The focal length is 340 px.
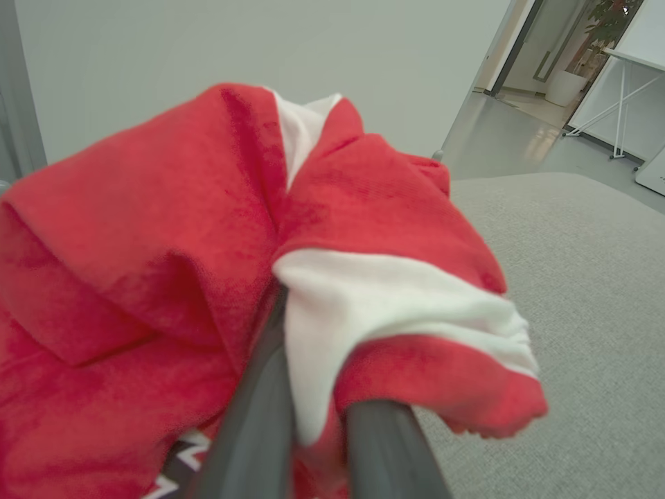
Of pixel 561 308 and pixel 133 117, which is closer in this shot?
pixel 561 308

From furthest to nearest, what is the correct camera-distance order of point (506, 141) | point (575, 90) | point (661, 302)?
point (575, 90), point (506, 141), point (661, 302)

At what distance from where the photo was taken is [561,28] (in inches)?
135.52

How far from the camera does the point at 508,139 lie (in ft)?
8.089

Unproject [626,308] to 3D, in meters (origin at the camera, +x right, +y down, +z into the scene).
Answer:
(0.270, 0.054, 0.324)

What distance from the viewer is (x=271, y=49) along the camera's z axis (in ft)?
1.749

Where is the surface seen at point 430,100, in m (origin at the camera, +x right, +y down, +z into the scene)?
(0.238, -0.362, 0.842)

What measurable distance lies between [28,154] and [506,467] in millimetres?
609

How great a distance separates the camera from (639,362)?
0.268 metres

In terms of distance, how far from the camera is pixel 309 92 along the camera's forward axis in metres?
0.624

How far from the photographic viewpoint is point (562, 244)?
0.395 m

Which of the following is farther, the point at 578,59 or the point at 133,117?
the point at 578,59

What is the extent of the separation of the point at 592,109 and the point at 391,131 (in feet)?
9.947

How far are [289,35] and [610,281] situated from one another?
545 mm

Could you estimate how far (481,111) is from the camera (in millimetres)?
2916

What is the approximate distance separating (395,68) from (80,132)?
592 mm

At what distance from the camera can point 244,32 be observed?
1.620ft

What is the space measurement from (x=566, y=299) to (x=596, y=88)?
3.468 meters

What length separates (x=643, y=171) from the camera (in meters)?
2.399

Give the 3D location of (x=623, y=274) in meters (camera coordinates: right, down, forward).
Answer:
(0.310, 0.027, 0.376)

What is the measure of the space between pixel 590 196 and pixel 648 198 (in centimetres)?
227.1

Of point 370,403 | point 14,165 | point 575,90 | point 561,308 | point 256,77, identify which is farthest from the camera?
point 575,90

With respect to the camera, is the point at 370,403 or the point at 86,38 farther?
the point at 86,38
